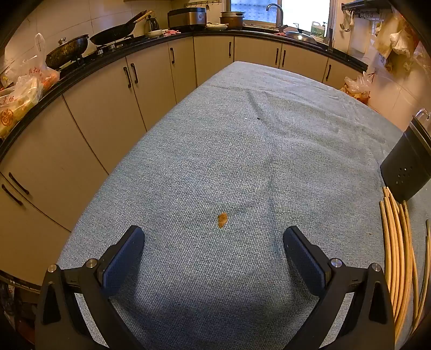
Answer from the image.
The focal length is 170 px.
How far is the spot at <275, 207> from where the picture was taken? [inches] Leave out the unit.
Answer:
4.8
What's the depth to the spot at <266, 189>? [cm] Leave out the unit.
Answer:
13.2
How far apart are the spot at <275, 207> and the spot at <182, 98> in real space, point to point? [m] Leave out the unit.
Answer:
1.381
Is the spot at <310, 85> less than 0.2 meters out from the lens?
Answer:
No
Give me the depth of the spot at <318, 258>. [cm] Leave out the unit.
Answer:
6.7
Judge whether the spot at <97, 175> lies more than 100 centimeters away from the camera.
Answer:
No
